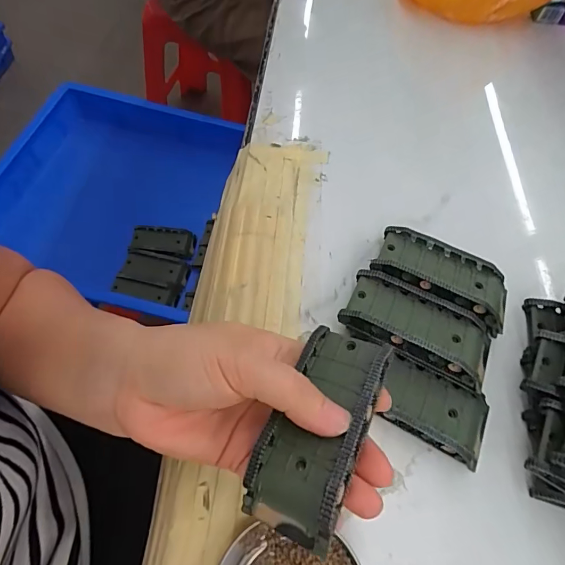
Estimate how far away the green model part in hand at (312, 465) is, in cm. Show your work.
Edge pixels: (349, 337), (283, 536)
Physical size ≈ 10.2 cm
Size in the image = √((349 − 283)² + (536 − 337)²) = 210 px
Focal length ≈ 410 px
Distance = focal length × physical size / size in the image = 410 × 10.2 / 210 = 19.9 cm
